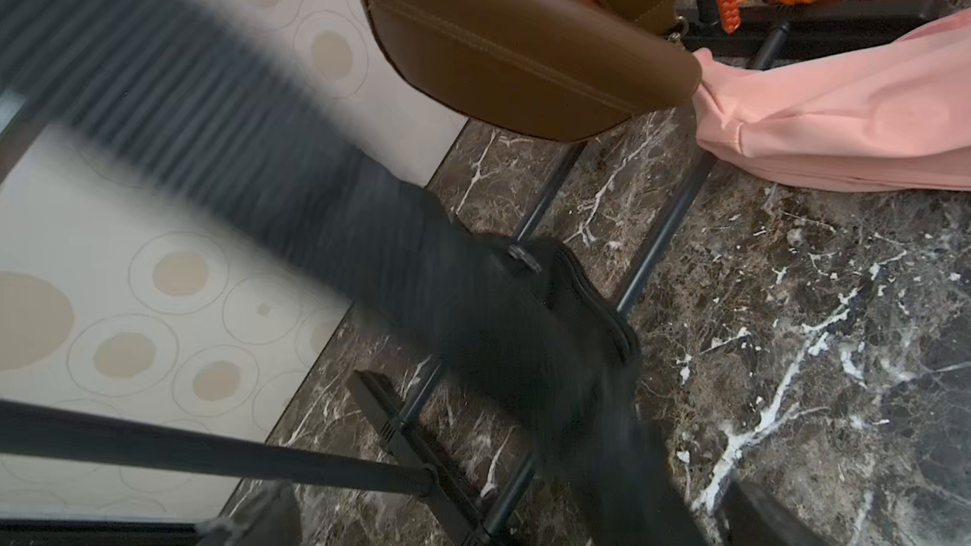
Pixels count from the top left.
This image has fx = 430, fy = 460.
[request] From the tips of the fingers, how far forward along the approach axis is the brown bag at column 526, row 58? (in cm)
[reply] 21.7 cm
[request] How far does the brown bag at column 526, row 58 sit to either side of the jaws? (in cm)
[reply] Right 0.7 cm
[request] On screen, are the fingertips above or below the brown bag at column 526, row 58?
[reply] Below
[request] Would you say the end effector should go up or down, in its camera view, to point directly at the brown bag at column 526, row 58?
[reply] Up
